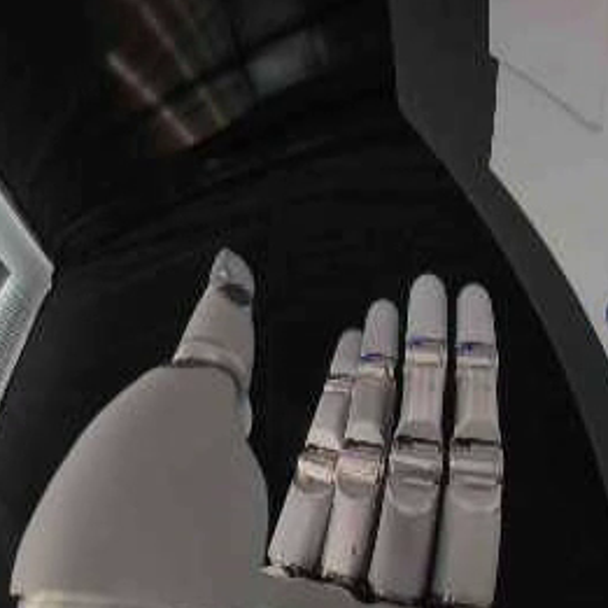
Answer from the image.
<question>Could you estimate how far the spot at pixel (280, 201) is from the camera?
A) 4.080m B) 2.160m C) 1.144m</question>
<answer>C)</answer>
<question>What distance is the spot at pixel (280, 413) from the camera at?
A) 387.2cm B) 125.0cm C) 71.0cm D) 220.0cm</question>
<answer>C)</answer>
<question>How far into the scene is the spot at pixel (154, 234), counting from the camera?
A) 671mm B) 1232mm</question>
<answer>B)</answer>
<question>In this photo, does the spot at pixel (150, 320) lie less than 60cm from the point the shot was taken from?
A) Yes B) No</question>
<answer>B)</answer>
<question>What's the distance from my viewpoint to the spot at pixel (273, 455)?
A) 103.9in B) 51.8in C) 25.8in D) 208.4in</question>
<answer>C)</answer>
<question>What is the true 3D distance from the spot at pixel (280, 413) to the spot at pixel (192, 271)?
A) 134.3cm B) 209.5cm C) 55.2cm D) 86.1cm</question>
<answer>C)</answer>
